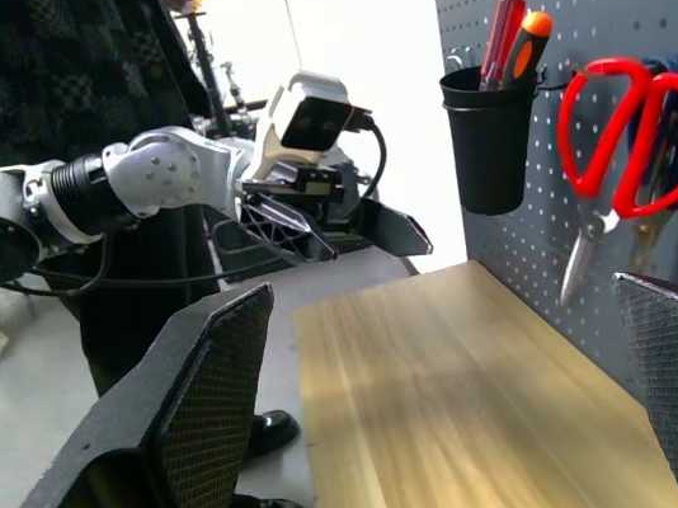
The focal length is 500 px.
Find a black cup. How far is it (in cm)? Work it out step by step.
Location: (488, 120)
Endpoints: (452, 137), (526, 146)
Span in the image = √((526 − 452)² + (146 − 137)²) = 75 px
Actual span ≈ 6.4 cm
Distance = focal length × actual span ÷ span in the image = 500 × 6.4 ÷ 75 = 42.7 cm
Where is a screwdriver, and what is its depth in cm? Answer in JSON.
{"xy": [536, 27], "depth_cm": 35.3}
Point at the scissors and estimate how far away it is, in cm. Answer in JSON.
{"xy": [649, 88], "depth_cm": 25.6}
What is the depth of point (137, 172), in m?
0.38
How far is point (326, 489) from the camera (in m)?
0.40
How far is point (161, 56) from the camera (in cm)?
83.0
